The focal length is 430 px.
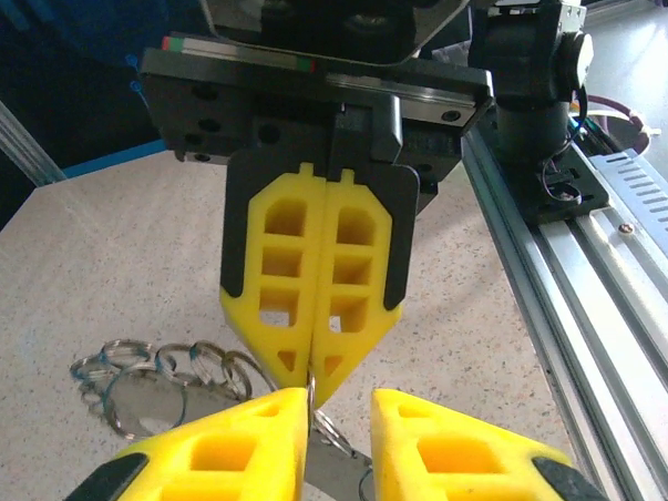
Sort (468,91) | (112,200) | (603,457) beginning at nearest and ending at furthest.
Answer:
(468,91), (603,457), (112,200)

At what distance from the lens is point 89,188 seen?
69.6 cm

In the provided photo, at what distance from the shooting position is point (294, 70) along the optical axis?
0.116 m

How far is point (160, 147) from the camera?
74.1 centimetres

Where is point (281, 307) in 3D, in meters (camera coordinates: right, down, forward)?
(-0.015, 0.016, 0.121)

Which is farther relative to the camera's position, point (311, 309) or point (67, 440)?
point (67, 440)

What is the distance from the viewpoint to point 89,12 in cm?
62.8

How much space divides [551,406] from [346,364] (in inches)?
8.35

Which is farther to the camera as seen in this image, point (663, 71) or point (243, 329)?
point (663, 71)

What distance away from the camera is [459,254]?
0.376m

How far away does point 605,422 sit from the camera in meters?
0.253

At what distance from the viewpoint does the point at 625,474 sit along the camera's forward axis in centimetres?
23.3

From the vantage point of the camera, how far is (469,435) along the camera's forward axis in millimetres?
70

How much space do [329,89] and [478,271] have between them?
0.276 metres

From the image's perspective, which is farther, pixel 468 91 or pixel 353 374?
pixel 353 374

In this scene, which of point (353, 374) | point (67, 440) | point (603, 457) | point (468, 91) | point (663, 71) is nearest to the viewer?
point (468, 91)

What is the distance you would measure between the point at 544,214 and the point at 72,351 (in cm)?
47.1

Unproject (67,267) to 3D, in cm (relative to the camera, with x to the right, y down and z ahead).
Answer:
(-34.4, 2.2, 54.9)

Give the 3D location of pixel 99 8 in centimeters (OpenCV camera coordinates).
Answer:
(-34.3, -35.4, 62.5)

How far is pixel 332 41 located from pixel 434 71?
36 mm

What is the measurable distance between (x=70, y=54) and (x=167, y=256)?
1.373 feet

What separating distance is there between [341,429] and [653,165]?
353 millimetres

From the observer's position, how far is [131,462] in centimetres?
6.2
